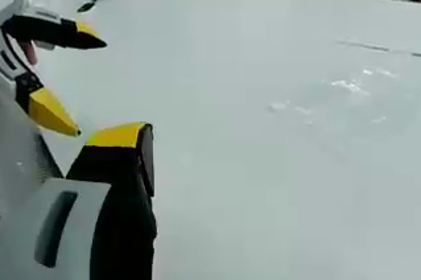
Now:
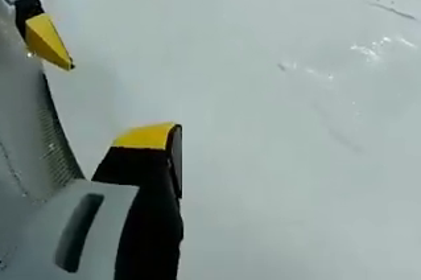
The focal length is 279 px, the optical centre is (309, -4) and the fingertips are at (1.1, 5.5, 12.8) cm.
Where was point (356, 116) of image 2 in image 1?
[350, 142]
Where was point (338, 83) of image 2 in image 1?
[325, 118]
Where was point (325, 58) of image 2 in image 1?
[308, 97]
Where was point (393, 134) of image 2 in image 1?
[388, 152]
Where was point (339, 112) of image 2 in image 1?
[333, 141]
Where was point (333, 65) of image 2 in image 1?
[317, 101]
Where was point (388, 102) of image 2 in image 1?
[377, 126]
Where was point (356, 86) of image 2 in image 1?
[344, 116]
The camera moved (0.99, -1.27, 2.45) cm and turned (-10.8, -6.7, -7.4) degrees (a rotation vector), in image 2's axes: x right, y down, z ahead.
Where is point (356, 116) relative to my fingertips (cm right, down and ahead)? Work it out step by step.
In image 1: (350, 142)
Lens distortion: too large to triangulate
Estimated depth ≈ 28.3 cm
Right of the camera ≈ 5.2 cm
Down from the camera ≈ 13.1 cm
From the fingertips = (right, down, depth) - fingertips = (5.2, 13.1, 28.3) - (1.1, 5.5, 12.8) = (4.1, 7.6, 15.5) cm
If I closed now, would that point be between the fingertips? no
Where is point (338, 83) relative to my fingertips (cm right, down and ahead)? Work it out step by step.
In image 1: (325, 118)
Lens distortion: too large to triangulate
Estimated depth ≈ 33.3 cm
Right of the camera ≈ 3.6 cm
Down from the camera ≈ 10.8 cm
From the fingertips = (right, down, depth) - fingertips = (3.6, 10.8, 33.3) - (1.1, 5.5, 12.8) = (2.5, 5.3, 20.5) cm
If I closed now, would that point be between the fingertips? no
